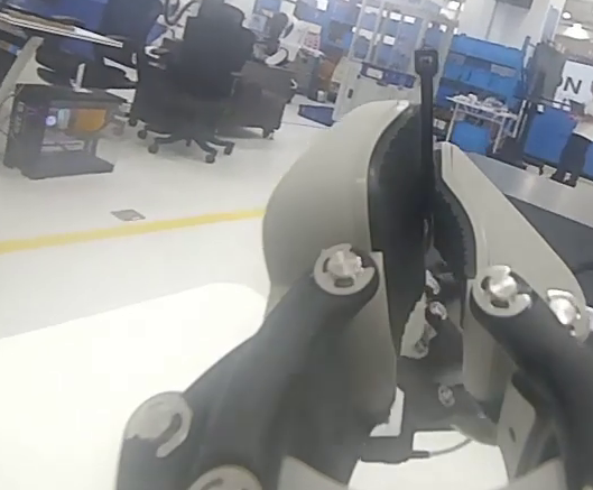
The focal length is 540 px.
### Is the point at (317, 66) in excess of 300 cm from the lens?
yes

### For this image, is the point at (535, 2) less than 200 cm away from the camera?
no

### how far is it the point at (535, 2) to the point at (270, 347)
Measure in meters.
5.28

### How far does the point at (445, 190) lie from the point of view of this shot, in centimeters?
14

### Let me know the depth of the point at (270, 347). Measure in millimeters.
104

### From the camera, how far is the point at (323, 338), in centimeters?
11

